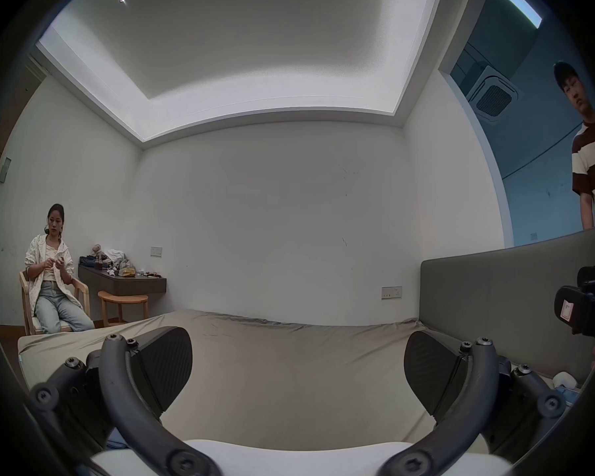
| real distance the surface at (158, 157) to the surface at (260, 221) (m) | 1.69 |
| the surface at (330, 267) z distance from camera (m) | 1.40 |
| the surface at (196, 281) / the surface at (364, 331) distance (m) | 1.42 |
